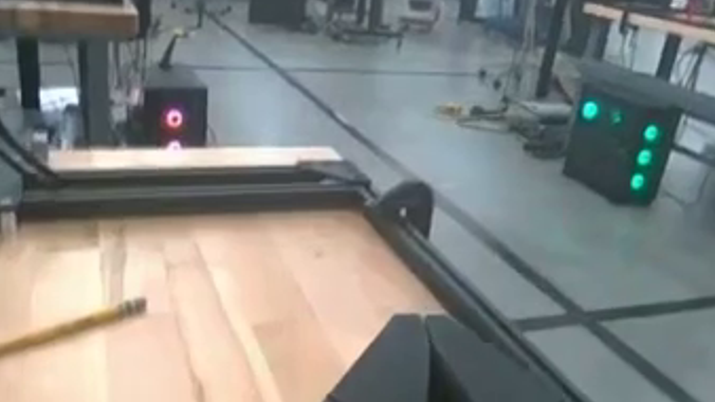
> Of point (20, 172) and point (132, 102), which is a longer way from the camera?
Point (132, 102).
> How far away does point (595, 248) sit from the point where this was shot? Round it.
2.7m.
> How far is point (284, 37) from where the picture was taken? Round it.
5.6m.
